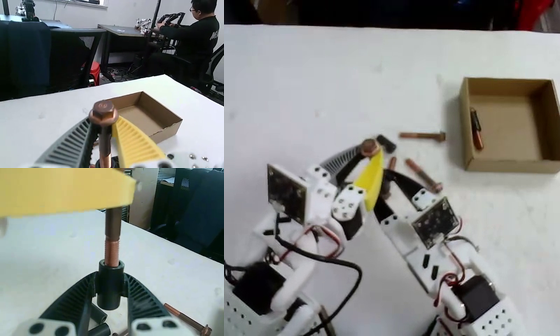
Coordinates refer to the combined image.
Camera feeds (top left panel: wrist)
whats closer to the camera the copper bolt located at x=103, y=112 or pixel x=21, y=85 The copper bolt located at x=103, y=112.
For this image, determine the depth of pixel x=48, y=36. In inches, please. Approx. 19.7 in.
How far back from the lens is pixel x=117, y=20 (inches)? Approx. 105.6 in.
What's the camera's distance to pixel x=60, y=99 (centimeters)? Approx. 48.9 cm.
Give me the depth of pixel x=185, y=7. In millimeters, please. Approx. 2571 mm.
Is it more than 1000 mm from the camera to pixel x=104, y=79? Yes.
